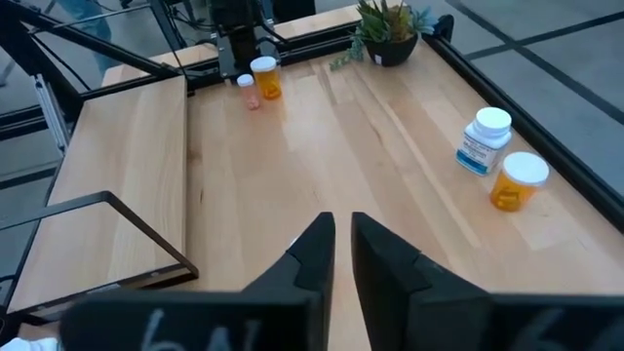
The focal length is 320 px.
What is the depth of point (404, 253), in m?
0.07
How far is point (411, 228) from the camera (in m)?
0.40
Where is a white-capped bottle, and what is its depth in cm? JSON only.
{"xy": [488, 131], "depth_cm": 38.2}
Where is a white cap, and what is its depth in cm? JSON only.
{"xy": [525, 167], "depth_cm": 35.5}
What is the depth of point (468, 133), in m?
0.41
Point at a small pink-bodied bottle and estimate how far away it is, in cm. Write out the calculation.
Pixel: (246, 79)
Edge pixels: (243, 74), (254, 108)
Size in pixels = sqrt((254 - 243)^2 + (108 - 74)^2) = 36 px
True size ≈ 6.4 cm
Distance = focal length * true size / size in pixels = 320 * 6.4 / 36 = 56.9 cm
